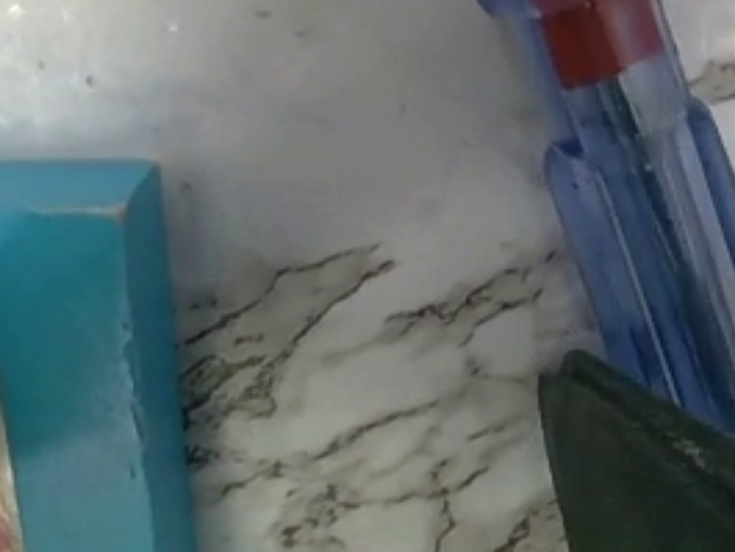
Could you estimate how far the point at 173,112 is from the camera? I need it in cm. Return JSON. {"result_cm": 14.4}
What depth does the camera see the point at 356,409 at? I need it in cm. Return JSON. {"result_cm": 15.9}
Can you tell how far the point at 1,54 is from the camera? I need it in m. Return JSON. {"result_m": 0.142}
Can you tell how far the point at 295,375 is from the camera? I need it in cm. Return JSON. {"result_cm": 15.8}
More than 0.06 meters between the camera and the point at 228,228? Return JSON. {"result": true}
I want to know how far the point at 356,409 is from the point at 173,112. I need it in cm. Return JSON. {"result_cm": 5.0}
